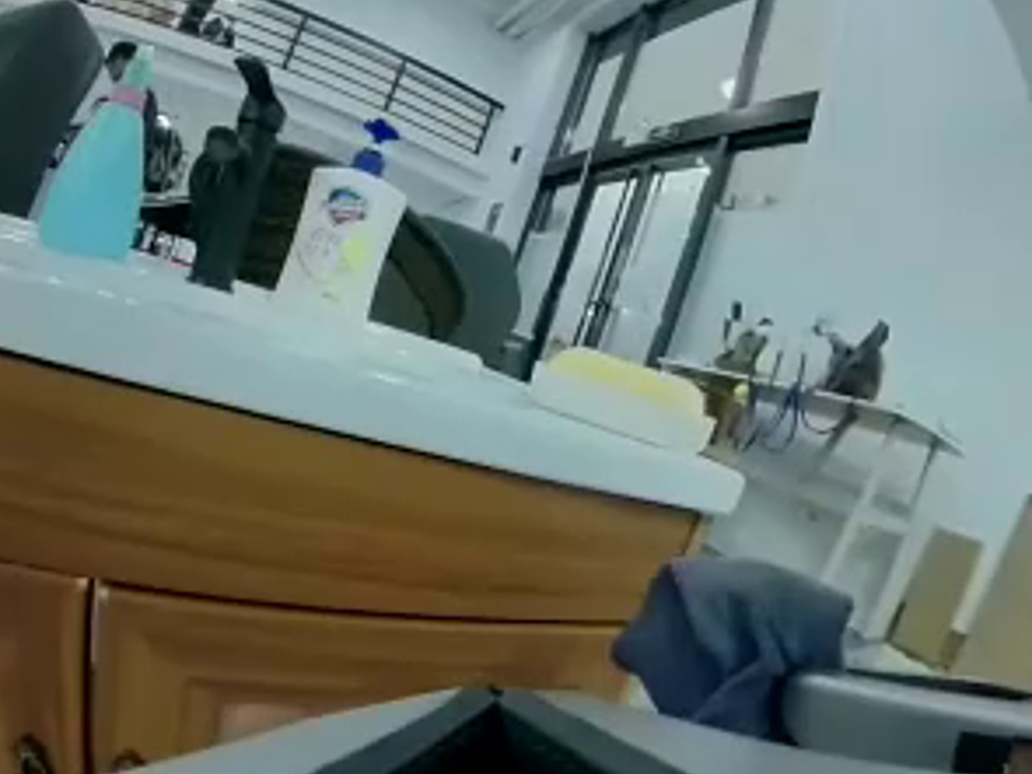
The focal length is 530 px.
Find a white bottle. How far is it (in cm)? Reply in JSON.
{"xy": [344, 229], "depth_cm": 45.5}
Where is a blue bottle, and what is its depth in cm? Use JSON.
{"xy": [89, 215], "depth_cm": 35.4}
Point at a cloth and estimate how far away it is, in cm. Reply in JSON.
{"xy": [718, 635], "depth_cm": 16.8}
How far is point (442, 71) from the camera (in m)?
5.398
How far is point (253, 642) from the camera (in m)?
0.190
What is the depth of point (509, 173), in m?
5.488
